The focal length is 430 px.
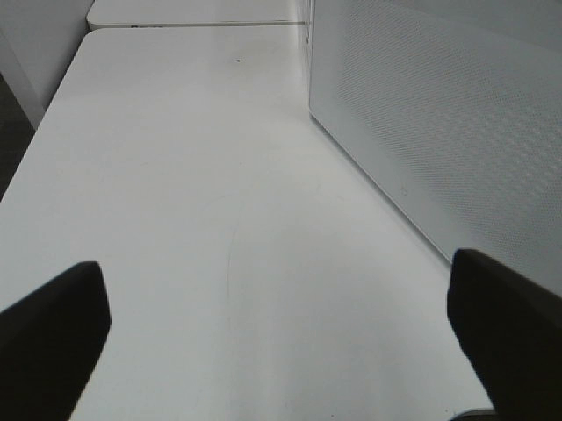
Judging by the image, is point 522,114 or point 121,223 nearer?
point 522,114

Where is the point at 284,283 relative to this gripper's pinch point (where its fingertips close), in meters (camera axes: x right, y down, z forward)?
(0.005, 0.054, 0.279)

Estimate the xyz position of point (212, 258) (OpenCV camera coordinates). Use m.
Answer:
(-0.065, 0.065, 0.418)

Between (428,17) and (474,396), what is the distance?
288 millimetres

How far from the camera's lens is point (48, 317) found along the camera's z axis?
0.306 feet

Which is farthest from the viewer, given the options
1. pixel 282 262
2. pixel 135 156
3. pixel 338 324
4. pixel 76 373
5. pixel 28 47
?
pixel 28 47

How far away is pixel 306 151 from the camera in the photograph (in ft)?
1.685

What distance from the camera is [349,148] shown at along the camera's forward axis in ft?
1.615

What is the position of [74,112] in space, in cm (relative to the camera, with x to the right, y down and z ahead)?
(-26.5, -10.2, 56.5)

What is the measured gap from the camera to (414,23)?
13.11 inches

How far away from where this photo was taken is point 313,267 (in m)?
0.410

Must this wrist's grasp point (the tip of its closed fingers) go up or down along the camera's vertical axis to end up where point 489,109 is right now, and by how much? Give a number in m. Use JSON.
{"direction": "up", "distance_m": 0.088}

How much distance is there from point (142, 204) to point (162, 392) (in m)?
0.196

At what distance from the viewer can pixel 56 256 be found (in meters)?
0.422

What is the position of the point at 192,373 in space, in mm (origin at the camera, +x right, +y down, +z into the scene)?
(-69, 145, 348)

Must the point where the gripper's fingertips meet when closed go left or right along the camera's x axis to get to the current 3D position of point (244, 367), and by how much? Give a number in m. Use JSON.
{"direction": "left", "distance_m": 0.028}

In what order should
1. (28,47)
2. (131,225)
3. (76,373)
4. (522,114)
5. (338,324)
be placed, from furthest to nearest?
(28,47)
(131,225)
(338,324)
(522,114)
(76,373)

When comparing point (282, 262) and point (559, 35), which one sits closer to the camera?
point (559, 35)

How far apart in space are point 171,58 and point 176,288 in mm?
384

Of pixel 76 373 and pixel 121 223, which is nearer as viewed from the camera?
pixel 76 373

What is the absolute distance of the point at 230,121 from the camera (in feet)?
1.807

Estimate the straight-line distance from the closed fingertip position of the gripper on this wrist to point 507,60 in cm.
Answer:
23.8

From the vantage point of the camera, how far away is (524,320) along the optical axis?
9.0cm

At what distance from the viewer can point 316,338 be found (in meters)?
0.366

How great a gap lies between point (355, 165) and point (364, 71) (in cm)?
12.1

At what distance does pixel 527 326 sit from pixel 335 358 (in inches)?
11.32

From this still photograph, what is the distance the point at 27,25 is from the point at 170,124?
0.215 metres
